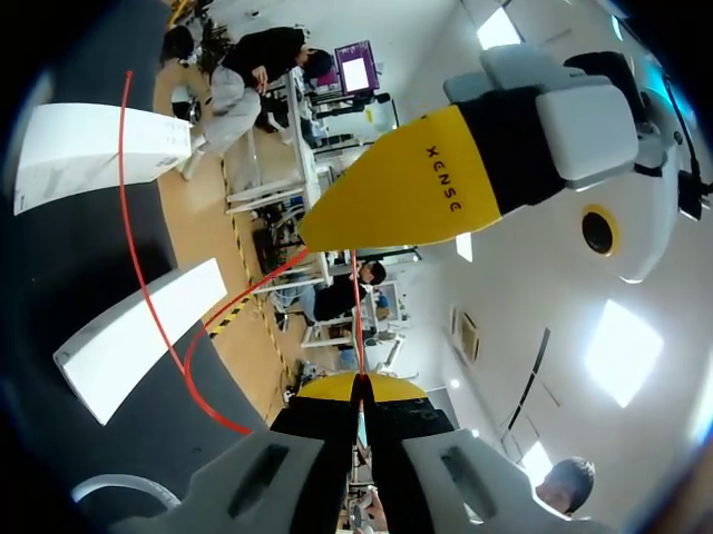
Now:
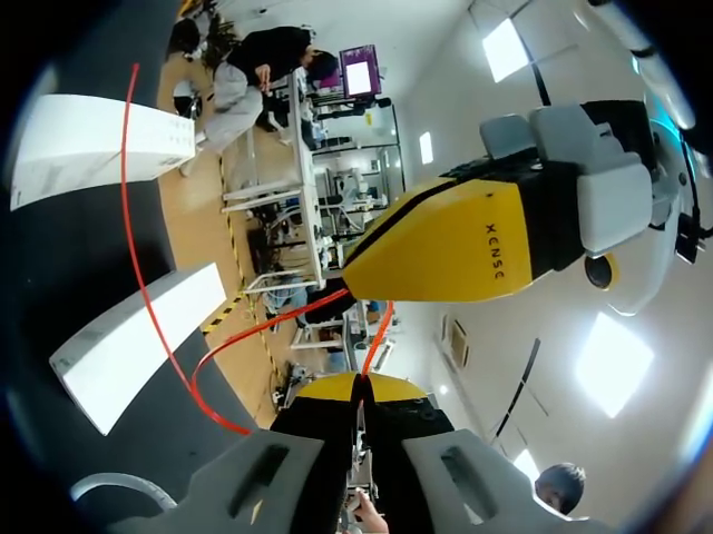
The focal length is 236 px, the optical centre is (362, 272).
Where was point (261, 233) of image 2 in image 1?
[266, 233]
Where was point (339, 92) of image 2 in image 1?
[337, 90]
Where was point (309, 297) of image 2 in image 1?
[316, 295]
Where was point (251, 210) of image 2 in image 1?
[255, 211]
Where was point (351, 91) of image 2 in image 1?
[349, 88]
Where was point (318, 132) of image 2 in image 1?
[318, 130]
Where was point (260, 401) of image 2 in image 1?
[271, 400]
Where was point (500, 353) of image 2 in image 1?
[510, 344]
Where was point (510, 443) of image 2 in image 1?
[523, 436]
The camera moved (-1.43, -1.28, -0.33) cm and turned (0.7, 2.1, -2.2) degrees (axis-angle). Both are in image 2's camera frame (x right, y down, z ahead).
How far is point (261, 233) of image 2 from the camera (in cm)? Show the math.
Match in image 1: (266, 233)
Lens distortion: too large to triangulate
Estimated depth ≈ 230.0 cm
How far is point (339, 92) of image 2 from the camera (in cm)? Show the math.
Match in image 1: (337, 90)
Lens distortion: too large to triangulate
Estimated depth ≈ 234.6 cm
